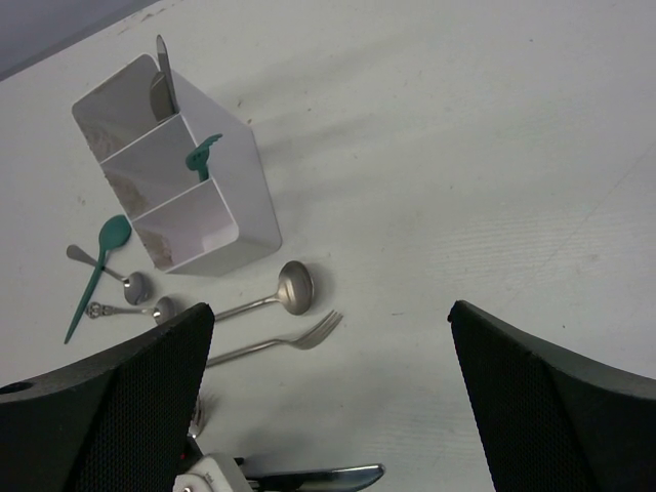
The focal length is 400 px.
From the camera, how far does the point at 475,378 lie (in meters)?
0.123

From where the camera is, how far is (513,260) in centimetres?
31.0

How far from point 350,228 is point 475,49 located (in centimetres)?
18.7

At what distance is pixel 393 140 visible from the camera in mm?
361

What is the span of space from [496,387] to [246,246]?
0.901 ft

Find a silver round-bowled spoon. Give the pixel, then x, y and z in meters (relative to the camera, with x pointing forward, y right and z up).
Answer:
(282, 292), at (0.366, -0.049, -0.036)

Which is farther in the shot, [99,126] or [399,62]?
[399,62]

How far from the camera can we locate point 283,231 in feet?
1.290

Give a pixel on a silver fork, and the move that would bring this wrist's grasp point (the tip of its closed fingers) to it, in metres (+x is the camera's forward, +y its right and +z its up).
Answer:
(292, 340), offset (0.224, -0.039, -0.064)

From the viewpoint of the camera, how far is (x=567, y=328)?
29.0cm

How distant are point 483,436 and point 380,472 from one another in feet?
0.806

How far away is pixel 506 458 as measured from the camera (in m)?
0.101

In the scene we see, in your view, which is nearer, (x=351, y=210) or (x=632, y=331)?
(x=632, y=331)

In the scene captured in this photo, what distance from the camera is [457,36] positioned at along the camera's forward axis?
1.148 ft

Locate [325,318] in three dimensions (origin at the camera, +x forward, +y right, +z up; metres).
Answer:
(0.362, -0.010, -0.059)

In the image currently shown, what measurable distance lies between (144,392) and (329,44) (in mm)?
391

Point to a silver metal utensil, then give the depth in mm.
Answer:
[163, 76], 281 mm

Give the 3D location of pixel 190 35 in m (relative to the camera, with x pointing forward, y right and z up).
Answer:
(0.479, -0.176, 0.261)

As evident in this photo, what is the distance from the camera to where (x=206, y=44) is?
1.530 feet

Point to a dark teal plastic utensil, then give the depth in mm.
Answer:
(202, 156), 297 mm

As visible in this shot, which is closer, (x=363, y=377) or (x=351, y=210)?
(x=363, y=377)
